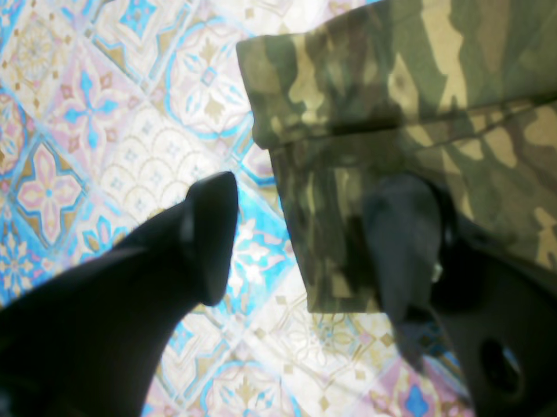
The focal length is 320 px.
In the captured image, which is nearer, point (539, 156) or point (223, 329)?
point (539, 156)

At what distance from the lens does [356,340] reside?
200 mm

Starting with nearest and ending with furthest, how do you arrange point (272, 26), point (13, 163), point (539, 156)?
point (539, 156), point (272, 26), point (13, 163)

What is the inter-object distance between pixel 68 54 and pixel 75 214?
13.1 cm

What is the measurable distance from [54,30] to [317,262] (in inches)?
11.26

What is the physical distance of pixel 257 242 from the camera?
227 mm

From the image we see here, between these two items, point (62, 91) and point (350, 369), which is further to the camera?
point (62, 91)

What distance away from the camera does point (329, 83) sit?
182 mm

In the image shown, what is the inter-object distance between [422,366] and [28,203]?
13.78 inches

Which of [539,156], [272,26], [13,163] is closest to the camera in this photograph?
[539,156]

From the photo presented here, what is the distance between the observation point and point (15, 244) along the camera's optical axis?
319 millimetres

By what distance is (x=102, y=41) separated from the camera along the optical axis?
264 millimetres

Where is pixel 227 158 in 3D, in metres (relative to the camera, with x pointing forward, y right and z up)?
(0.231, -0.035, 0.035)

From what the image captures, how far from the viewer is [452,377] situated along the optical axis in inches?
6.95

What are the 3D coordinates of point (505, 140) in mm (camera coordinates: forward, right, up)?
(156, 122, 37)

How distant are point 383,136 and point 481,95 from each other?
2.17 inches

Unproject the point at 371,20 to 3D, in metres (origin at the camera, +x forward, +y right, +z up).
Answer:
(0.170, 0.052, 0.105)

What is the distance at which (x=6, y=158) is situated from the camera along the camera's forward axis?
31.5 cm

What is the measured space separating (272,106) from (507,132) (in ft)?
0.444

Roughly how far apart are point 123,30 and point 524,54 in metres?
0.271

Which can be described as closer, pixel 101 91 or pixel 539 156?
pixel 539 156

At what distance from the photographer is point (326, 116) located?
0.615 ft

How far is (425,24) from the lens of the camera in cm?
16.0
